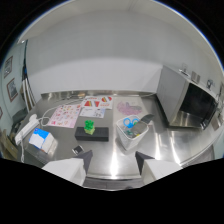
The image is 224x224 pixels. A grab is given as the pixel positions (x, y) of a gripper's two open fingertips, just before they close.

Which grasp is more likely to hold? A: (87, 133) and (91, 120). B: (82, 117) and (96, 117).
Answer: A

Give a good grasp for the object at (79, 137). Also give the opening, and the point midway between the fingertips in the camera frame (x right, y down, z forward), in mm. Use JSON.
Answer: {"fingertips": [[82, 125], [97, 125]], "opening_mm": 68, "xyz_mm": [-95, 56, 368]}

